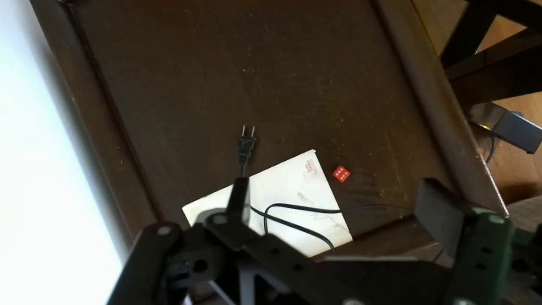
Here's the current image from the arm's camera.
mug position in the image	Not visible.
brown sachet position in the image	Brown sachet not visible.
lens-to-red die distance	375 millimeters.
